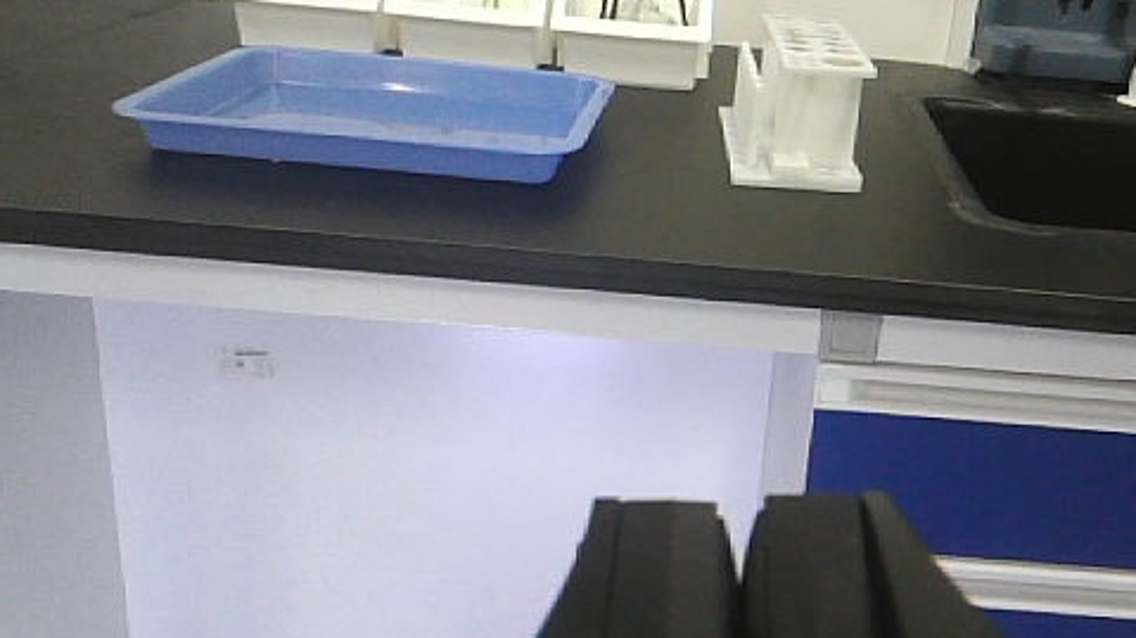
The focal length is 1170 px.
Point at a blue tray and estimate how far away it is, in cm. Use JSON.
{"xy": [266, 103], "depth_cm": 100.3}
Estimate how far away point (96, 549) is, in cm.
119.4
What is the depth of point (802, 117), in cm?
89.0
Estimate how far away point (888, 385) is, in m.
0.774
